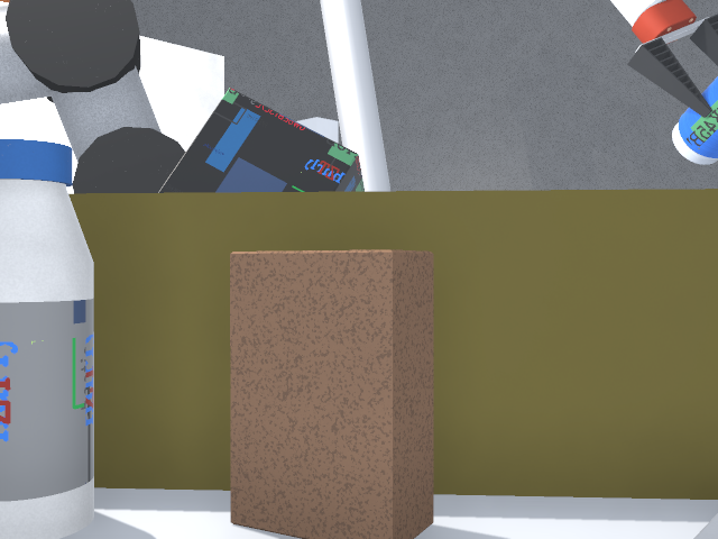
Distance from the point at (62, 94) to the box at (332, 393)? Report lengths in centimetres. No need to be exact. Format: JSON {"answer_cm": 47}
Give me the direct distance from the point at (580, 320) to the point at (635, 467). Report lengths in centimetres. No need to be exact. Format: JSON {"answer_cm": 6}
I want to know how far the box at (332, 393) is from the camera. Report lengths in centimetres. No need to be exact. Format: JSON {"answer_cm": 23}
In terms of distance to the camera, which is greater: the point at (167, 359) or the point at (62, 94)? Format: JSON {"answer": "point at (62, 94)"}
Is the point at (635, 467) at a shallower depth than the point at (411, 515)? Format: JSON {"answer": false}
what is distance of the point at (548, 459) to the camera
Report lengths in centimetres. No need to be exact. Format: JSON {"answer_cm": 28}
